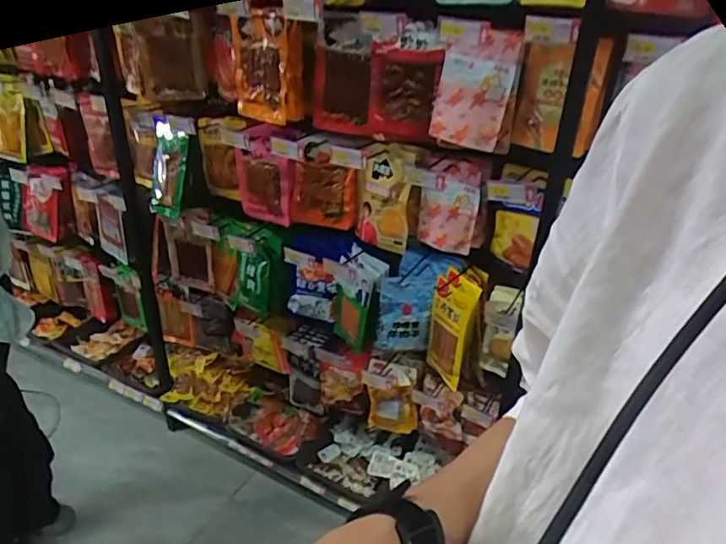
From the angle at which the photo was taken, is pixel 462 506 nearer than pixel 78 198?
Yes

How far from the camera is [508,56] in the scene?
106.4 centimetres

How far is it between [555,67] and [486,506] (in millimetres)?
945

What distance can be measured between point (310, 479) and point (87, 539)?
2.160ft

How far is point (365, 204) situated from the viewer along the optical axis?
4.772 ft

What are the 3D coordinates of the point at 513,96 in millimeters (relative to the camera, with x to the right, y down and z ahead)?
(298, -347, 1104)

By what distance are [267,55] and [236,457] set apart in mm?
1342

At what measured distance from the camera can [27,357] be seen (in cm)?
231.1

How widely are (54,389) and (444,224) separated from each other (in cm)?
154.9

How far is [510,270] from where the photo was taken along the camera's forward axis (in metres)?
1.412

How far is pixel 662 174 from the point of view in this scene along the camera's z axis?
0.890 feet

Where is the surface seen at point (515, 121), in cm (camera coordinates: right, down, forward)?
(31.0, -30.7, 113.6)

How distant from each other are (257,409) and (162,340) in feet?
1.640

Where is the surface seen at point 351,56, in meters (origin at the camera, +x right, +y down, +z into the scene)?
(-0.026, -0.493, 1.276)

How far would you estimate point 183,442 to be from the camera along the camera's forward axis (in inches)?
80.07

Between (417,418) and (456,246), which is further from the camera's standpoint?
(417,418)

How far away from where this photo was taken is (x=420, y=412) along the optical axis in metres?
1.623

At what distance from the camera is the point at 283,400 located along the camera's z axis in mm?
1950

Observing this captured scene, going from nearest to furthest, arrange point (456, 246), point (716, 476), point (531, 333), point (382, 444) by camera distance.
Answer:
point (716, 476), point (531, 333), point (456, 246), point (382, 444)

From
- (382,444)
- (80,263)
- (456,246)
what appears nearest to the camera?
(456,246)

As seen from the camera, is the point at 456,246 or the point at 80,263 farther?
the point at 80,263

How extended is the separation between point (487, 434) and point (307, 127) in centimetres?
104.3

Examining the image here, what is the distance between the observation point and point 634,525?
276mm
